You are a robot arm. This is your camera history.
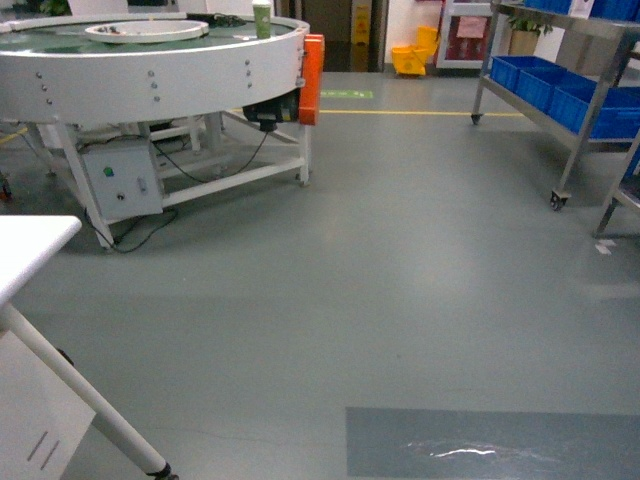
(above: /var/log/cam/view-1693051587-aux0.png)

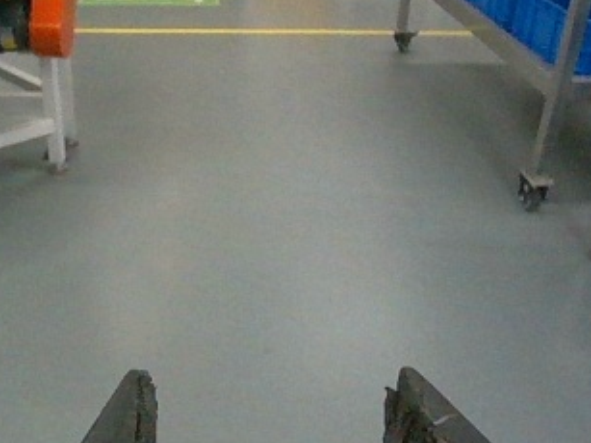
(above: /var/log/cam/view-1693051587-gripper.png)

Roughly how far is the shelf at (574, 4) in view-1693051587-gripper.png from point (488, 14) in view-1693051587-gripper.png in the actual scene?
It comes to 0.65 metres.
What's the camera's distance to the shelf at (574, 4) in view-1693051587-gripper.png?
2.06 metres or so.
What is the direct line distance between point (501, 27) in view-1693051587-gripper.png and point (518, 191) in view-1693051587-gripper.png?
Roughly 0.56 metres in a straight line.
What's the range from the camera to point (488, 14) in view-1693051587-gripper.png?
Roughly 2.69 metres.
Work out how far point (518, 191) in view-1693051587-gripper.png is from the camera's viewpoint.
Somewhere near 2.39 metres.
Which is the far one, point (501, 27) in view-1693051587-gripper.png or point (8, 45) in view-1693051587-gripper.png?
It would be point (501, 27) in view-1693051587-gripper.png.
